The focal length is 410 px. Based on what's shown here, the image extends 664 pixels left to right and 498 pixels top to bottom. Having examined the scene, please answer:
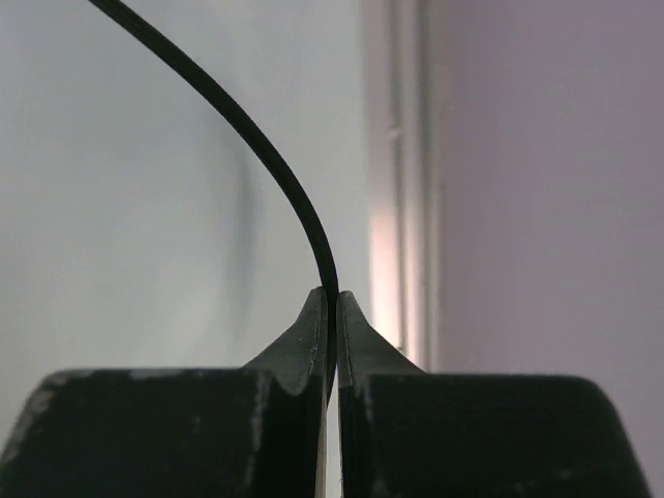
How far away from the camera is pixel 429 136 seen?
286 millimetres

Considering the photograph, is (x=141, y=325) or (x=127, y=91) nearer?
(x=127, y=91)

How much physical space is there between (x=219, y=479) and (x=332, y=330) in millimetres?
78

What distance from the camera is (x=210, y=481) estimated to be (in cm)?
2.9

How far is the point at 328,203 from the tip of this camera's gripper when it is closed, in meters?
0.119

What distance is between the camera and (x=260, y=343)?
0.257 meters

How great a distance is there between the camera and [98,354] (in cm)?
22.6

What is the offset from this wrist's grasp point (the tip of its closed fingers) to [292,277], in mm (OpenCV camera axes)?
(-27, -1, 108)

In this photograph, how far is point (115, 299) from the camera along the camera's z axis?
22.2 centimetres

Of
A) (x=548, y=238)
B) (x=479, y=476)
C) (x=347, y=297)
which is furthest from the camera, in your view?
(x=548, y=238)

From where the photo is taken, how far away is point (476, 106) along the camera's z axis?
0.281 m

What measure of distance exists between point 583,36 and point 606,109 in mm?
48

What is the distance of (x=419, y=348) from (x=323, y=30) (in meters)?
0.237

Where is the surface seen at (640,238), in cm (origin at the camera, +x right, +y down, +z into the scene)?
(19.3, -0.9, 25.5)

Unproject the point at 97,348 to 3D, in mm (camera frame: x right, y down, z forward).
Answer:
(-134, 54, 225)

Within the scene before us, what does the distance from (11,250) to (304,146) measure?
0.537 feet

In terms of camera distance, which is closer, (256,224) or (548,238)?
(256,224)

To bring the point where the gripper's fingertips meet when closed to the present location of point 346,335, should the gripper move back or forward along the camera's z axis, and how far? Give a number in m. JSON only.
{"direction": "back", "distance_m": 0.052}

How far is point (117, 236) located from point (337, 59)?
16.3 cm

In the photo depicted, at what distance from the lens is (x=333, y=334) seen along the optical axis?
0.345 feet

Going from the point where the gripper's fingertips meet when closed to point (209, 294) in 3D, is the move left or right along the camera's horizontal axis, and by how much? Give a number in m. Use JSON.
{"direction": "left", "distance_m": 0.074}

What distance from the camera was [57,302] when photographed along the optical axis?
8.40 inches

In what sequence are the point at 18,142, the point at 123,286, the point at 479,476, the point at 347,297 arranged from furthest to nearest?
1. the point at 123,286
2. the point at 18,142
3. the point at 347,297
4. the point at 479,476

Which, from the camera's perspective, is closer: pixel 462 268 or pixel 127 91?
pixel 127 91

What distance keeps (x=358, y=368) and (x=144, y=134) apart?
189mm

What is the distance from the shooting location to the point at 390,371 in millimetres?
77

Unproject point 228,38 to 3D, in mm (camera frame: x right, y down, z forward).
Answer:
(-60, -118, 223)
